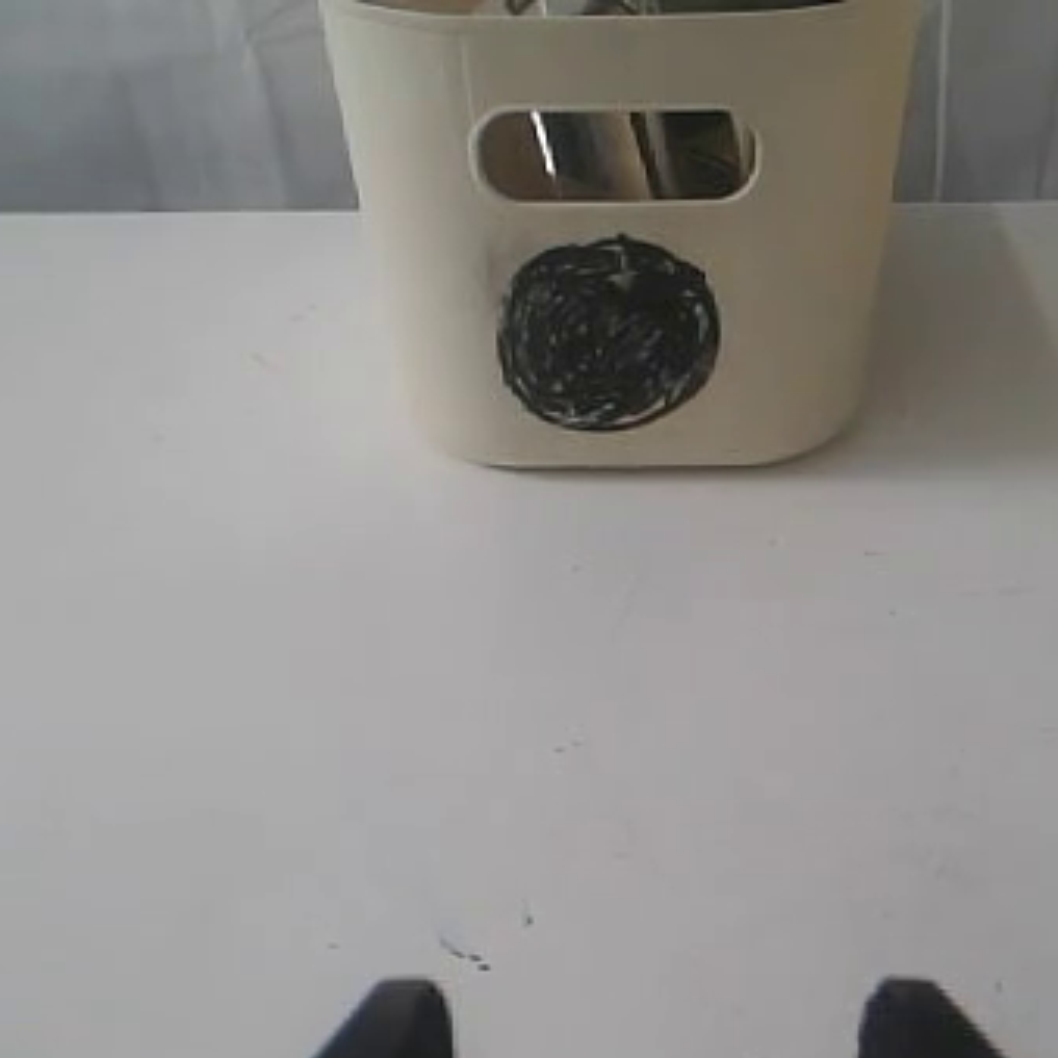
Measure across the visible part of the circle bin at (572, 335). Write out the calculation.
Actual size ~ 15.5 cm
Edges: (366, 234), (884, 234)
Size in pixels = 884 - 366 = 518 px
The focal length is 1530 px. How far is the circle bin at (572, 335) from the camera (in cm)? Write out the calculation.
Depth = focal length * actual size / size in pixels = 1530 * 15.5 / 518 = 45.8 cm
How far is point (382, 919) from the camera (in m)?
0.341
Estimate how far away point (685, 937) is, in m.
0.335
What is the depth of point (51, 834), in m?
0.366
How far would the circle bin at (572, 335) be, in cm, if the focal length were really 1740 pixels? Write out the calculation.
Depth = focal length * actual size / size in pixels = 1740 * 15.5 / 518 = 52.1 cm
